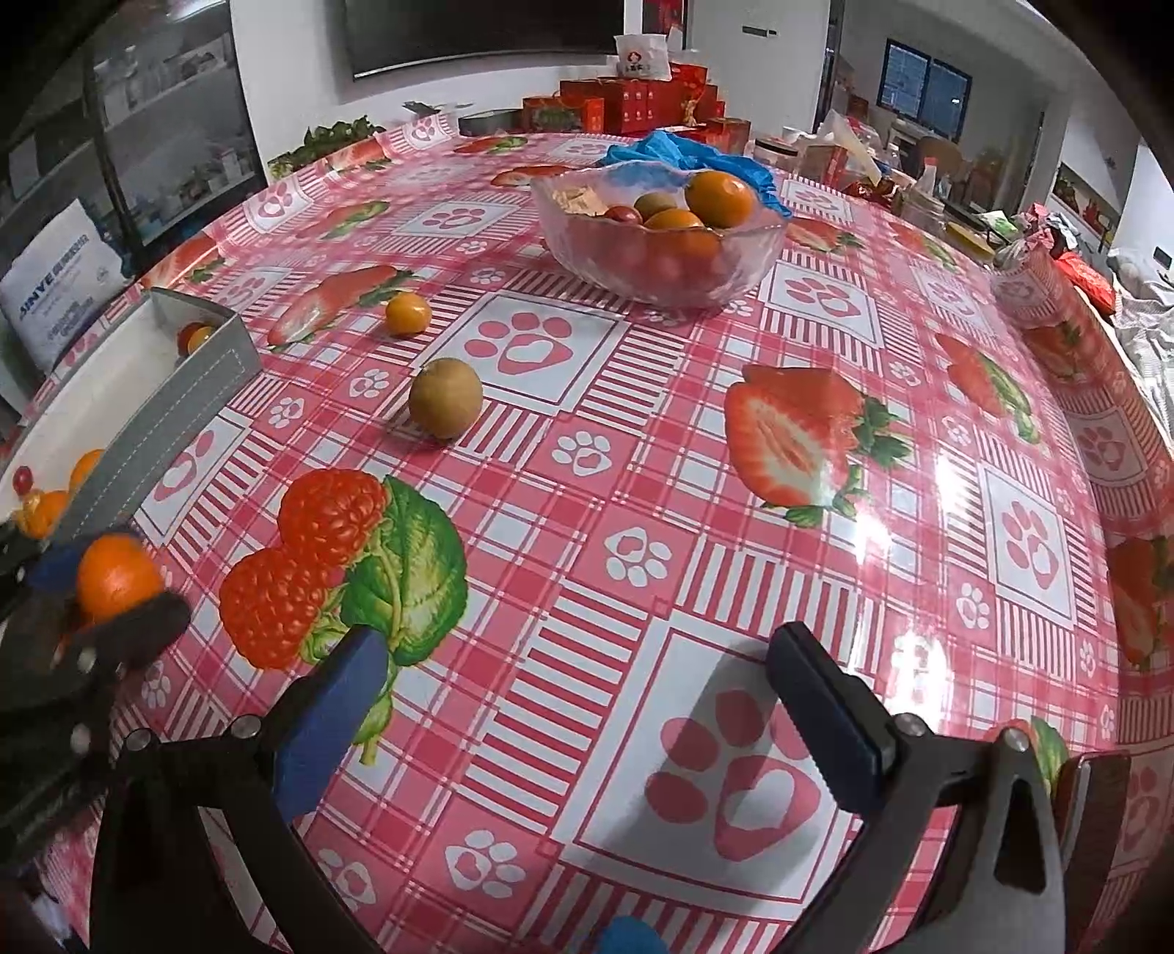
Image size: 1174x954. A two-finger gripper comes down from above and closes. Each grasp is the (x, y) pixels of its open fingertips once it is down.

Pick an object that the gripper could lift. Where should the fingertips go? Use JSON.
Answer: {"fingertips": [[387, 358], [420, 294]]}

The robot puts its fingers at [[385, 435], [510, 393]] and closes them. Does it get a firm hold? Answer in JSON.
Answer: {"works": true}

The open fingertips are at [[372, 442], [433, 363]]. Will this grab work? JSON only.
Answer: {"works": false, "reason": "slips"}

